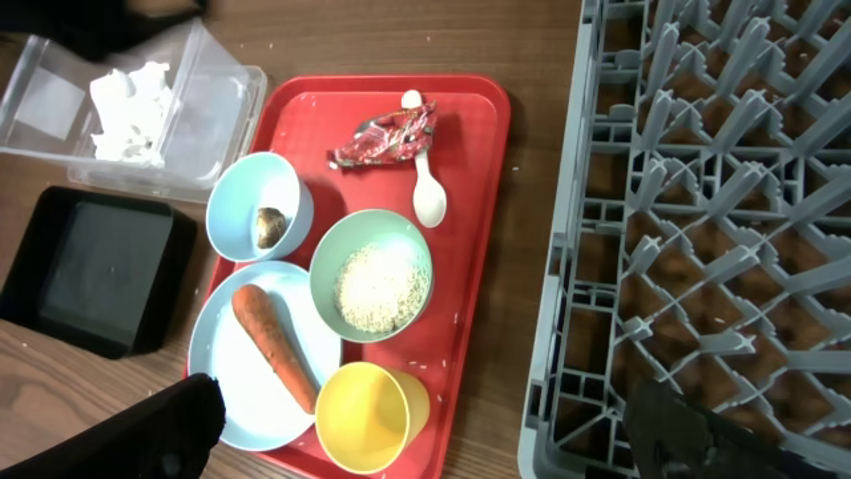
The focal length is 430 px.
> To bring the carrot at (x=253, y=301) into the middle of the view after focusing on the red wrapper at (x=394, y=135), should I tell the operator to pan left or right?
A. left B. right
A
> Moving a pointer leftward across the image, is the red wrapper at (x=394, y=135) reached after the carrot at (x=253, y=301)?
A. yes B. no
B
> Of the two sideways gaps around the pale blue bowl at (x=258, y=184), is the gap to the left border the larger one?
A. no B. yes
A
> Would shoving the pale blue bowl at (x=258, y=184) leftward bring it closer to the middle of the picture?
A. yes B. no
B
